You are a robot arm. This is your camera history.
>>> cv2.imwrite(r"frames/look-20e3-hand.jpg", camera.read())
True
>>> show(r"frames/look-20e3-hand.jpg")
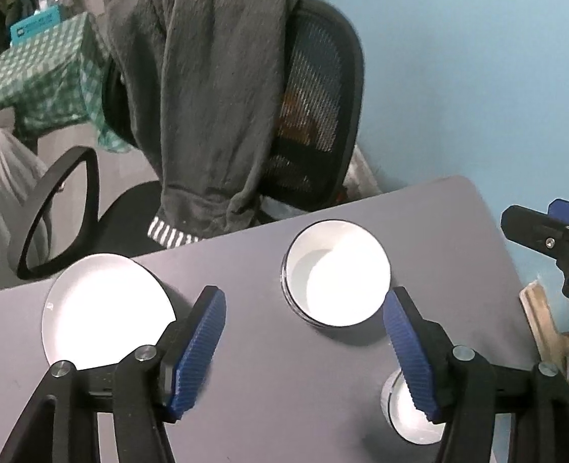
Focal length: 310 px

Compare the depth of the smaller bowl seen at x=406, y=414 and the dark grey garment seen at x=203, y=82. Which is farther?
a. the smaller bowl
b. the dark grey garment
b. the dark grey garment
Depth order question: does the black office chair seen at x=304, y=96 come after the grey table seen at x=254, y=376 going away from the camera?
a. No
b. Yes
b. Yes
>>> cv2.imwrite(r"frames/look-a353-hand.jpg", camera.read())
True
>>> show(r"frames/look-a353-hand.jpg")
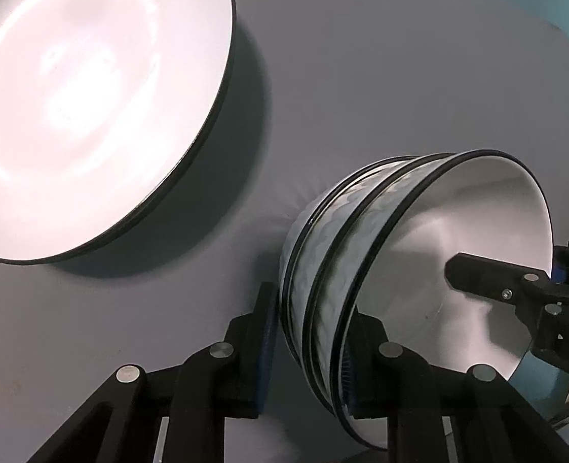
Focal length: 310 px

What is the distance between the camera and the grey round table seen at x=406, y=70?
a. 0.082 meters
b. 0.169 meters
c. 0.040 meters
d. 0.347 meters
b. 0.169 meters
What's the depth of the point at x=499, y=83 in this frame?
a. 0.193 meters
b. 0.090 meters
a. 0.193 meters
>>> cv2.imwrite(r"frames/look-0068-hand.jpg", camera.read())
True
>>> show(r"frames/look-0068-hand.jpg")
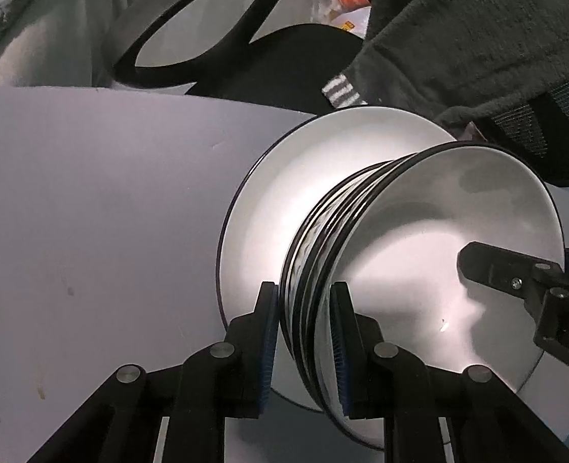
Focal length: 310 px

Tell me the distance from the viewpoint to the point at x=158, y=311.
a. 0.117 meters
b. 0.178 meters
b. 0.178 meters
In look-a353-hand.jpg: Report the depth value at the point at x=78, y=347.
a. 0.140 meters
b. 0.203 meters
a. 0.140 meters
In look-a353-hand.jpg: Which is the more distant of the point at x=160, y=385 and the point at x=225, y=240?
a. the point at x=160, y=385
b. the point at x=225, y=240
b. the point at x=225, y=240
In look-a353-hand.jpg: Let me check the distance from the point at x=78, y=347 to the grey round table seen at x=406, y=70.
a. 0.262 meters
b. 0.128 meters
a. 0.262 meters
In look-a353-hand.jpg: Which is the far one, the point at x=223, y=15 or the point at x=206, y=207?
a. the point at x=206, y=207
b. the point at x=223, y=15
a. the point at x=206, y=207
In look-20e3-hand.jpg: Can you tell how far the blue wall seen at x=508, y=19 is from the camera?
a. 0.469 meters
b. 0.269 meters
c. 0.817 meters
b. 0.269 meters
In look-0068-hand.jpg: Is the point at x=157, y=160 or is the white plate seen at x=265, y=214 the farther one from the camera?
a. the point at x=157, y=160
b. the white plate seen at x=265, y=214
a. the point at x=157, y=160
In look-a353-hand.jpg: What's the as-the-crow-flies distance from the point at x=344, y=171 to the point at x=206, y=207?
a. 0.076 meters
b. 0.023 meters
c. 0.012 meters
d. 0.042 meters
a. 0.076 meters
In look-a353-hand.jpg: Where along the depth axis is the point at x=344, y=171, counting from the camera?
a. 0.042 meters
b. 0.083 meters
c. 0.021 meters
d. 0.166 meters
d. 0.166 meters
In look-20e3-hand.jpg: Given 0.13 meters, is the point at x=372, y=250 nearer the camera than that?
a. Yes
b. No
b. No
